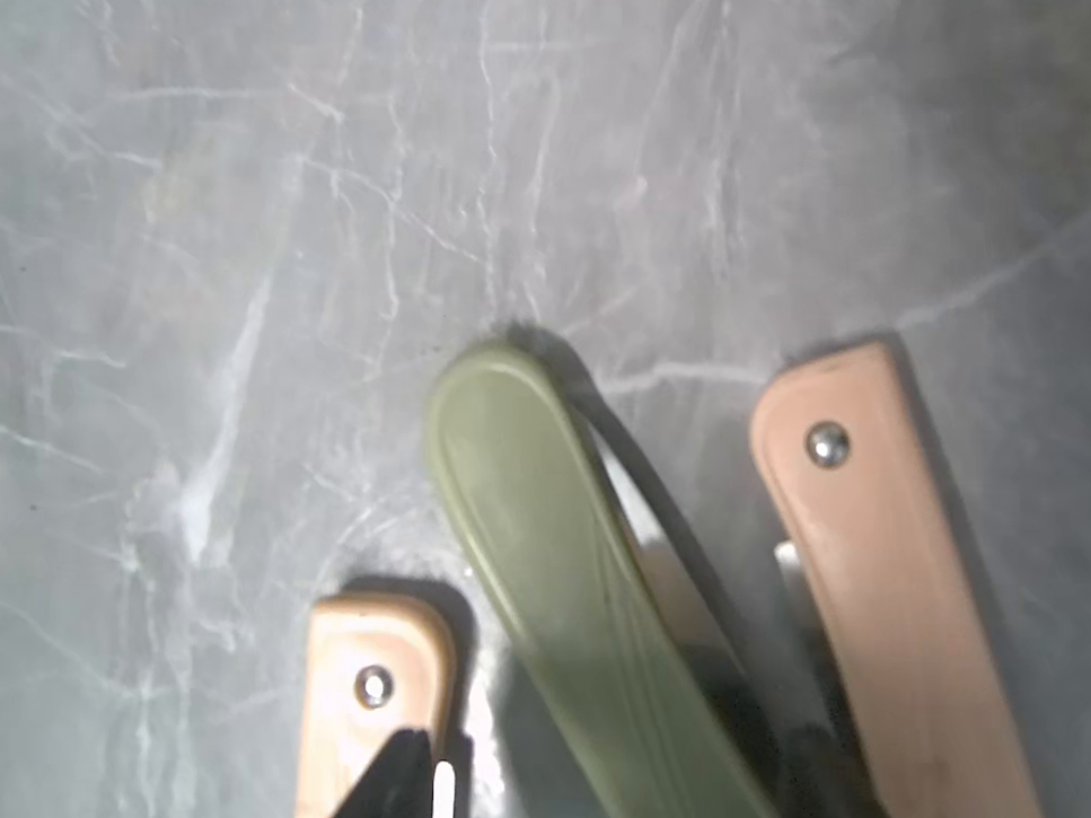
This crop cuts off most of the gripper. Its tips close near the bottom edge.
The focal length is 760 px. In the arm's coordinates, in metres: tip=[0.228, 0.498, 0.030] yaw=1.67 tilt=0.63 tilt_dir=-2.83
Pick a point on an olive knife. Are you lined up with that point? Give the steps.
Olive knife: at (580, 595)
Spot straight below the gripper: (596, 749)
Error right in the image ≈ -0.002 m
Error up in the image ≈ 0.018 m
Image right, in the arm's axes = (cos(yaw), sin(yaw)) = (cos(1.67), sin(1.67)) = (-0.099, 0.995)
Image up, in the arm's axes = (-sin(yaw), cos(yaw)) = (-0.995, -0.099)
Move = error right * image right + error up * image up = -0.002 * (-0.099, 0.995) + 0.018 * (-0.995, -0.099) = (-0.018, -0.004) m
Goal = tip + move = (0.228, 0.498) + (-0.018, -0.004) = (0.210, 0.494) m
Distance to move = sqrt((-0.018)^2 + (-0.004)^2) = 0.018 m
Lined up (within 0.02 m)? 0.018 < 0.02, so yes
